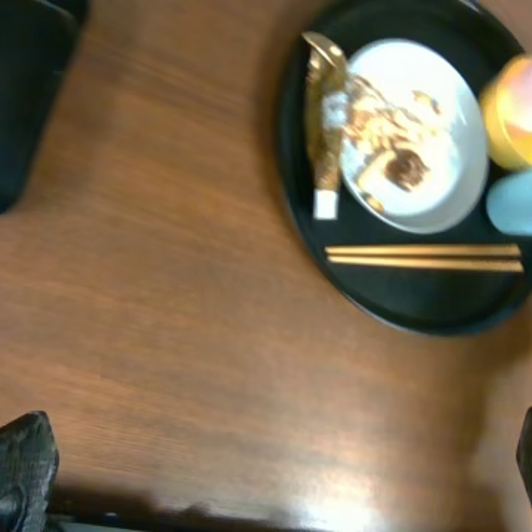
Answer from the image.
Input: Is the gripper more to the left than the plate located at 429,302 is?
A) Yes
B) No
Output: A
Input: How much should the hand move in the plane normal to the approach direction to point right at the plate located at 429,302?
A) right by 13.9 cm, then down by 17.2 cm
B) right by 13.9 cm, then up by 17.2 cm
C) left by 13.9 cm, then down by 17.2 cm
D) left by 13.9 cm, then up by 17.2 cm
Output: A
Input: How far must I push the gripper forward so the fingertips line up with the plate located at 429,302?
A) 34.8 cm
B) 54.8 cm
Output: A
